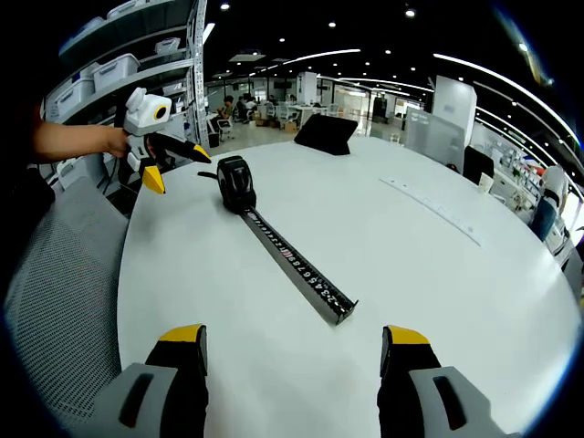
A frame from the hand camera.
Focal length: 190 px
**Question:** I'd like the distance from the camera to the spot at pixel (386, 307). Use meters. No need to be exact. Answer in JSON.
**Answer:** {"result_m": 0.18}

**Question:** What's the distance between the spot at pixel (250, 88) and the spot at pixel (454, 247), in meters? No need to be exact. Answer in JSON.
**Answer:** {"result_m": 6.38}

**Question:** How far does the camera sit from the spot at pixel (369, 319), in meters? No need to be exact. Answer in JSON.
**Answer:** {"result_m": 0.17}

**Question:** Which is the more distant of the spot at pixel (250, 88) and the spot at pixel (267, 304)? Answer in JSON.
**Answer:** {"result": "spot at pixel (250, 88)"}

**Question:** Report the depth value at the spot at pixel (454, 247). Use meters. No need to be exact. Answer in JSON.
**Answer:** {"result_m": 0.25}

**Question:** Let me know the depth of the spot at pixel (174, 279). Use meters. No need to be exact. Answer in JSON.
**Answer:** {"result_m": 0.21}

